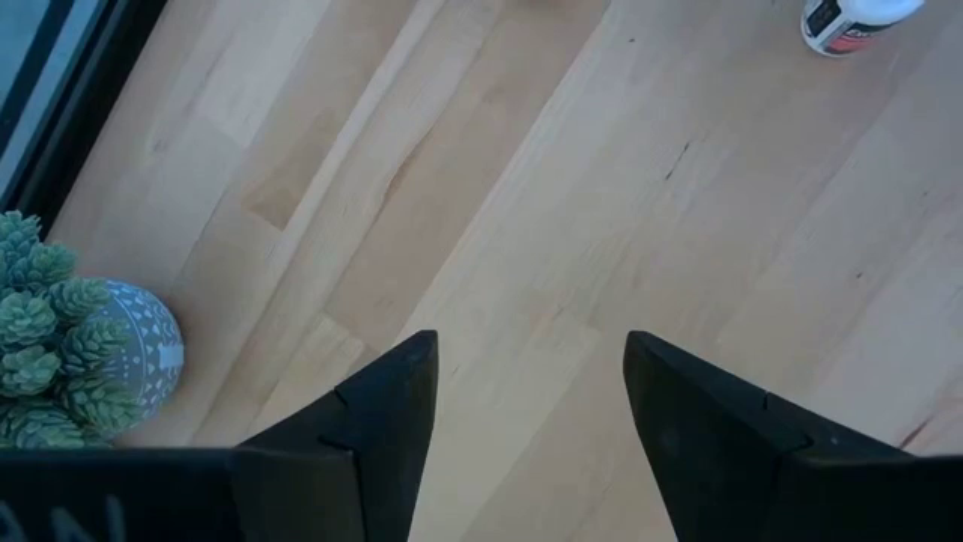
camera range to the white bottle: 20 cm
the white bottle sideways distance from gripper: 14 cm right
